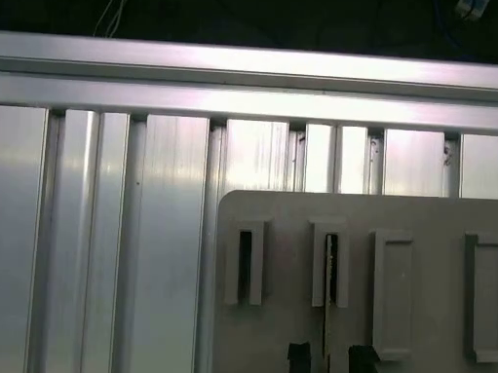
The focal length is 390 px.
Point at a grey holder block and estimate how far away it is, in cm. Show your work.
Location: (488, 253)
Edges: (489, 236), (489, 362)
Apparent span = 362 - 236 = 126 px
True span ≈ 5.7 cm
Distance = focal length * true span / apparent span = 390 * 5.7 / 126 = 17.6 cm
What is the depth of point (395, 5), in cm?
105.5
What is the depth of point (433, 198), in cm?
18.8
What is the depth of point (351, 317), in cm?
18.3
